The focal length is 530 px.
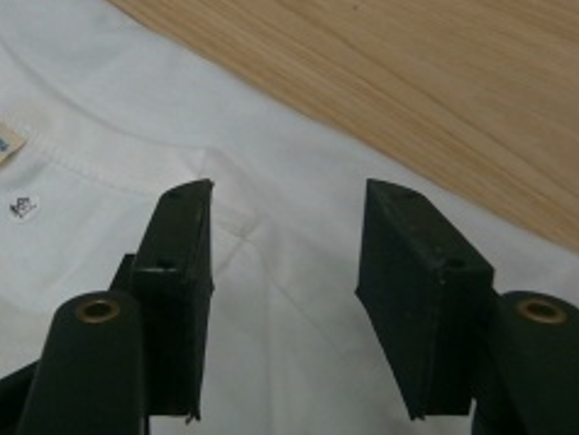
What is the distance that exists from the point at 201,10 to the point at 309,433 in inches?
5.31

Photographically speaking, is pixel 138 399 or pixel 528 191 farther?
pixel 528 191

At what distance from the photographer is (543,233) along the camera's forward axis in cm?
14.9

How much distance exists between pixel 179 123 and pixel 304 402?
0.268ft

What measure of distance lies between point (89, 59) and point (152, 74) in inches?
0.84

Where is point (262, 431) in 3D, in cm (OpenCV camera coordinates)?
(-0.6, 4.9, 12.4)

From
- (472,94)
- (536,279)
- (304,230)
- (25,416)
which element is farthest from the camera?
(472,94)

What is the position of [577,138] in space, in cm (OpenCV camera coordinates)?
(8.4, -2.4, 16.2)

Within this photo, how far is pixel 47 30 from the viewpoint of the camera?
0.16 m

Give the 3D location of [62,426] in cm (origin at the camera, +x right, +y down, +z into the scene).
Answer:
(-2.2, 2.0, 5.0)

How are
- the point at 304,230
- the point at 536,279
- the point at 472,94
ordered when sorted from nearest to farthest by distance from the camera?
1. the point at 536,279
2. the point at 304,230
3. the point at 472,94

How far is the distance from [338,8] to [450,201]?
0.08 metres

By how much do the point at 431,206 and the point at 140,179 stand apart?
86 mm

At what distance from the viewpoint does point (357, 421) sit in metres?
0.12

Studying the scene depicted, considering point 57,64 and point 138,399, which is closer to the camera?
point 138,399

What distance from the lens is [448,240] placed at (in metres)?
0.08

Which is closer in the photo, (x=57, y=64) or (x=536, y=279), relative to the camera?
(x=536, y=279)

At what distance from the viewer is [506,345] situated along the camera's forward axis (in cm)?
6.6

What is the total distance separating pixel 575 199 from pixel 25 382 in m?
0.15

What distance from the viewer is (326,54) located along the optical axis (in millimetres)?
171

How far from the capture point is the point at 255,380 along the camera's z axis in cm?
12.7

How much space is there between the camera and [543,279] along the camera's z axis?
121mm

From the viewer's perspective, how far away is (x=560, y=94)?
169 millimetres
